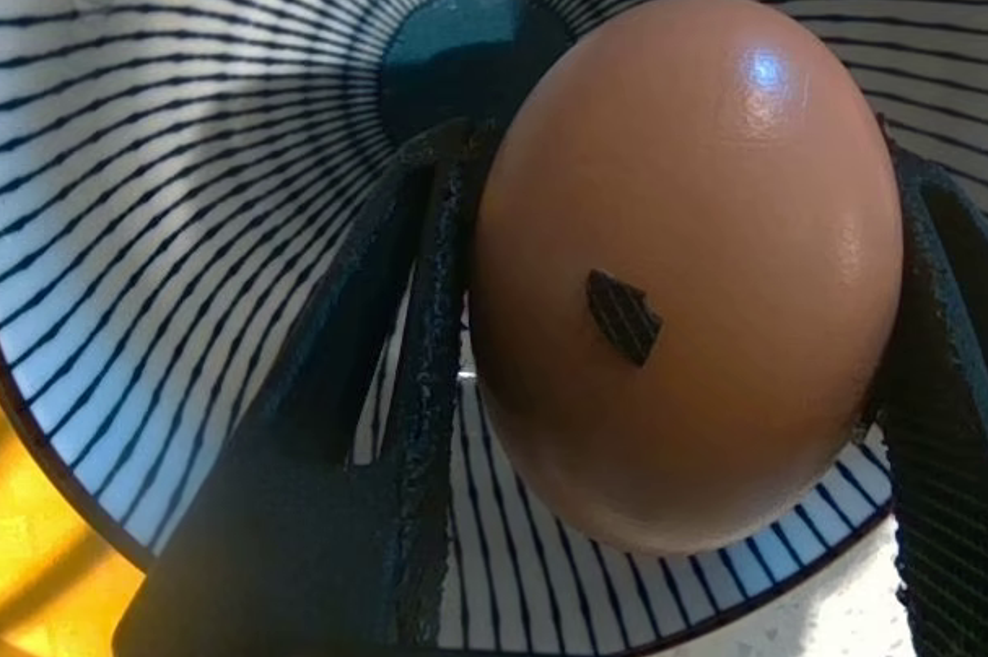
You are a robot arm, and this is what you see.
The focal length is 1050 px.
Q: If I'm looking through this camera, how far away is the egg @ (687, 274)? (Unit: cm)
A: approx. 8.9 cm
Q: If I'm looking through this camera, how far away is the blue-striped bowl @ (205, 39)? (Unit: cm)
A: approx. 11.4 cm
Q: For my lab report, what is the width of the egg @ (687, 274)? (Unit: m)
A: approx. 0.040 m
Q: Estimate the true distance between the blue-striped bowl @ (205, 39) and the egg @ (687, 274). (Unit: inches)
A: approx. 2.4 in
